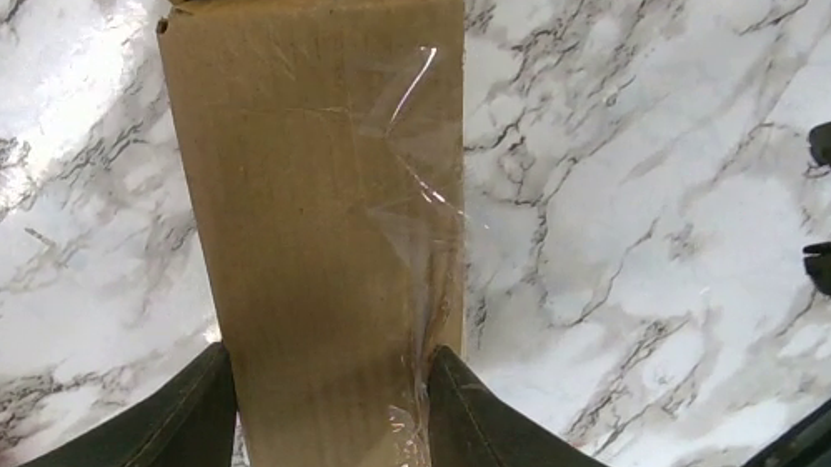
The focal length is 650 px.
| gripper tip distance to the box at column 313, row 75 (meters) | 0.066 |
